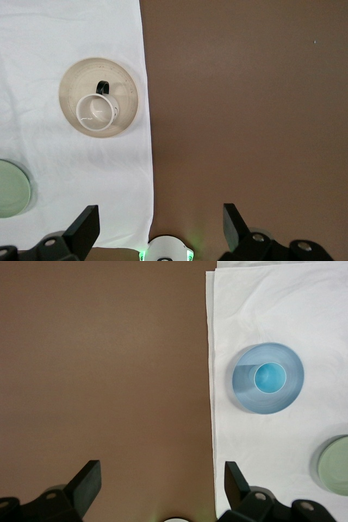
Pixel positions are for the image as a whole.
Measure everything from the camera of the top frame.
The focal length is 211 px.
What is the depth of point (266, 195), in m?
0.68
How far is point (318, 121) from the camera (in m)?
0.62
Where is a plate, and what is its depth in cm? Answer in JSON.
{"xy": [70, 86], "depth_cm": 59.7}
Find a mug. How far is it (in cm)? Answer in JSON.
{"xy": [97, 112], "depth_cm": 61.7}
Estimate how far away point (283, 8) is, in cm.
55.8
